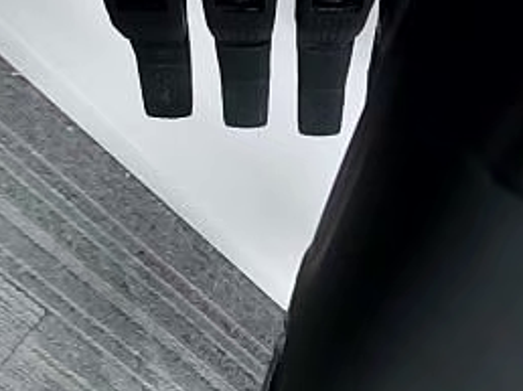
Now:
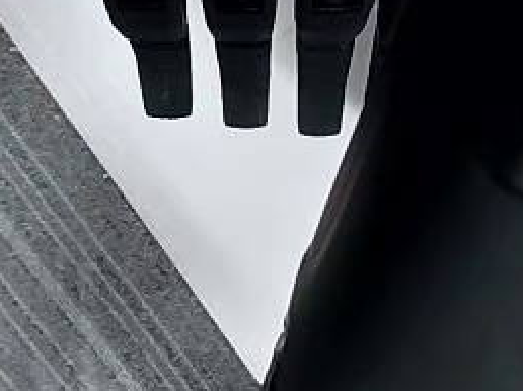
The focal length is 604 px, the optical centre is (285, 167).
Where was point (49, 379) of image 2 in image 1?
[120, 373]
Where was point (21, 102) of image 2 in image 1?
[33, 122]
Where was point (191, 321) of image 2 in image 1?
[239, 293]
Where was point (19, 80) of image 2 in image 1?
[27, 101]
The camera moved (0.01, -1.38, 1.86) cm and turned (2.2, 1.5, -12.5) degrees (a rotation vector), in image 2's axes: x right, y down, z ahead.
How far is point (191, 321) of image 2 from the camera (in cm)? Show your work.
Match in image 1: (239, 293)
Lens distortion: small
With the camera's turn undone = (239, 293) rotated by (-2.2, -1.5, 12.5) degrees = (194, 303)
Shift in y = 303 - 321 = -18 px
Pixels from centre = 303 - 167 = 136 px
Depth = (focal length * move down - pixels from centre * move ahead) / shift = (604 * (-1.38) - 136 * 1.86) / (-18) = (-833.52 - 252.96) / (-18) = -1086.48 / (-18) = 60.4 cm
